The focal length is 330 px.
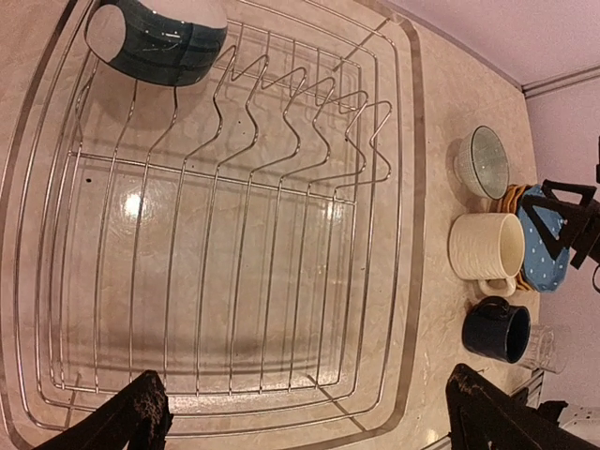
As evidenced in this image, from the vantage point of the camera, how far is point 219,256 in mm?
300

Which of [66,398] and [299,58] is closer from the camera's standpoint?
[66,398]

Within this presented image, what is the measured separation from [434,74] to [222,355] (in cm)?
50.3

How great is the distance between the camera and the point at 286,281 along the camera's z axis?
1.082ft

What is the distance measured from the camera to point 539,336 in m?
0.424

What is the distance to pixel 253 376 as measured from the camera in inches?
12.06

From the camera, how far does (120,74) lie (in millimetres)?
261

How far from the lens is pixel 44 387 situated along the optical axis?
0.211m

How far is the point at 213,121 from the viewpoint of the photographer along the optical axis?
0.304m

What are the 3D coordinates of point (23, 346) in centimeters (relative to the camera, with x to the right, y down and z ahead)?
(-24.5, 10.6, 20.6)

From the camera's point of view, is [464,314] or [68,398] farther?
[464,314]

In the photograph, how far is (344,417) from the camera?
0.352m

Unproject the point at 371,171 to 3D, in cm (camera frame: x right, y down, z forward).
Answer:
(8.5, -6.6, 39.1)

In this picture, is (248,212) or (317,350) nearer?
(248,212)

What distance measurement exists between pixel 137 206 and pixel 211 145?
9.0cm

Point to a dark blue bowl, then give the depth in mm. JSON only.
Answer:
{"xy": [160, 39], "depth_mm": 175}

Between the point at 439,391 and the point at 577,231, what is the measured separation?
309mm

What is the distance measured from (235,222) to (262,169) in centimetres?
6.0
